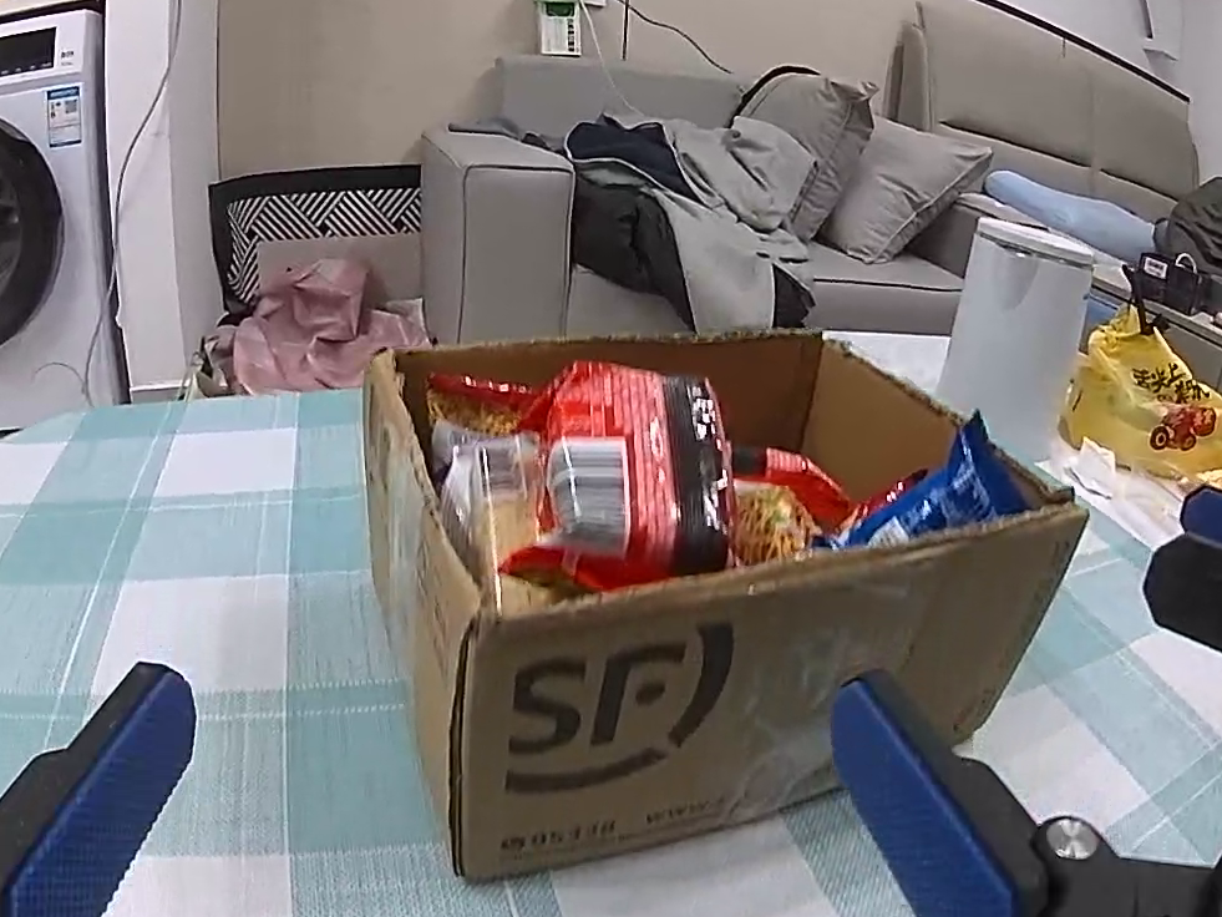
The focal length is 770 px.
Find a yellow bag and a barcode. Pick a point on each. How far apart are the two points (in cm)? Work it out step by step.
Yellow bag: pixel (1139, 403), depth ≈ 78.5 cm
Barcode: pixel (584, 470), depth ≈ 21.1 cm
Offset in the image plane ≈ 83.7 cm
Depth offset = 78.5 − 21.1 = 57.4 cm
Distance = √(offset in the image plane² + depth offset²) = √(83.7² + 57.4²) = 101.5 cm
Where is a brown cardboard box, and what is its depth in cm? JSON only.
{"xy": [584, 728], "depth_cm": 20.1}
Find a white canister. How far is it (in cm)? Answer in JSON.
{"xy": [1020, 312], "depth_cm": 73.9}
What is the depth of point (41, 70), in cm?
131.0
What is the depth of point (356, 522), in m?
0.448
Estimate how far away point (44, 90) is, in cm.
133.1
